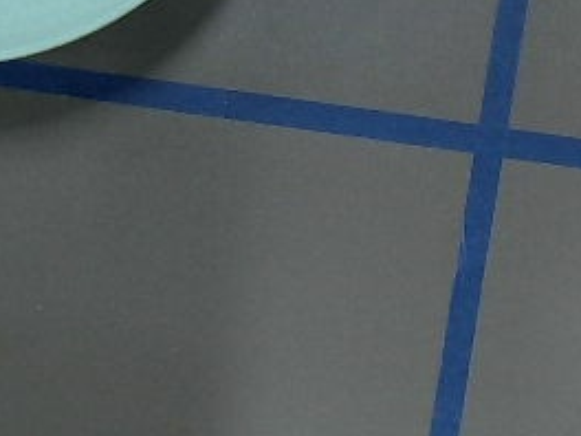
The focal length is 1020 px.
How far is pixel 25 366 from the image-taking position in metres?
0.354

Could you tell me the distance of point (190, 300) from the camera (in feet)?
1.167

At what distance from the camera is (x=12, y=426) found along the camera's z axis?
353 mm

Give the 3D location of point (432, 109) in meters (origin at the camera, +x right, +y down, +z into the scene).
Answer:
(0.049, -0.037, 0.359)

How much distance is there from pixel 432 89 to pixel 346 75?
3.0 cm

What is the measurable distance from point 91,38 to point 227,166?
66 millimetres

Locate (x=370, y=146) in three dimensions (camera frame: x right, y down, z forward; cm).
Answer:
(2.8, -2.5, 35.9)

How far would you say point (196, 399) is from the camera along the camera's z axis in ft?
1.159

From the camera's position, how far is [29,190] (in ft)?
1.176

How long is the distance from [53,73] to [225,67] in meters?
0.061

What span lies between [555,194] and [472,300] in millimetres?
46

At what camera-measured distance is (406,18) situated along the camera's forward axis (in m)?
0.361

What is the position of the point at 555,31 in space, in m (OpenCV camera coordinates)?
(0.091, -0.063, 0.361)

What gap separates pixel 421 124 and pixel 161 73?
0.092m

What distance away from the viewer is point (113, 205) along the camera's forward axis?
1.174 ft

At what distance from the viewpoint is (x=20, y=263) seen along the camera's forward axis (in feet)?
1.171

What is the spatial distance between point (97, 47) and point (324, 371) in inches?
5.47

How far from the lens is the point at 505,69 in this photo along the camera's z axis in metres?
0.360
